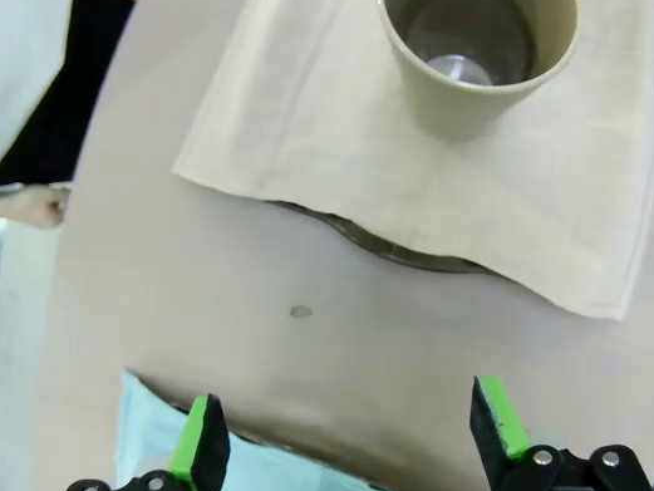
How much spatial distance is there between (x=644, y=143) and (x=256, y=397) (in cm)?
36.1

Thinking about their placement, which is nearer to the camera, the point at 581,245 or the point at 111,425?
the point at 581,245

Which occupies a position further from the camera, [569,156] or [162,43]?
[162,43]

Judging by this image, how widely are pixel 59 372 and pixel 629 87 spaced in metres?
0.549

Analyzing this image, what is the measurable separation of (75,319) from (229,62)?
0.841ft

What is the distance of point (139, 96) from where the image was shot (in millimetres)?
342

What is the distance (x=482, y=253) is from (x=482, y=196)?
3.9 centimetres

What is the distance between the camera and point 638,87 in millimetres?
285

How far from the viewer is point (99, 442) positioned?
1.196 feet

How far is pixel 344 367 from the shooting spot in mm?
328

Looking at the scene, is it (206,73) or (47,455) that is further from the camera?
(47,455)

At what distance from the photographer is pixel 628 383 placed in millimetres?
295

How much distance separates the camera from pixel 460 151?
0.304 meters

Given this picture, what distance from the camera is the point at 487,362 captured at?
0.312 m

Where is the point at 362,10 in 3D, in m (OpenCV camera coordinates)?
(0.027, -0.175, 0.310)

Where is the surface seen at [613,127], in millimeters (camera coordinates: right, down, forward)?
(211, -86, 284)

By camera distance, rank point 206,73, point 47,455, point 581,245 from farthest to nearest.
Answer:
point 47,455 > point 206,73 > point 581,245

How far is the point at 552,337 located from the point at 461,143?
0.156 metres

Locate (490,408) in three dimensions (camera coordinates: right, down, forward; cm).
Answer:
(4.4, 4.4, 11.4)

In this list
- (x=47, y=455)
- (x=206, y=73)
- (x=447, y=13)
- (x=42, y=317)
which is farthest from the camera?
(x=42, y=317)

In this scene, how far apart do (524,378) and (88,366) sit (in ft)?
1.189

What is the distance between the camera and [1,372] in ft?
4.556

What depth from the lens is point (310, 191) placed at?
1.039ft
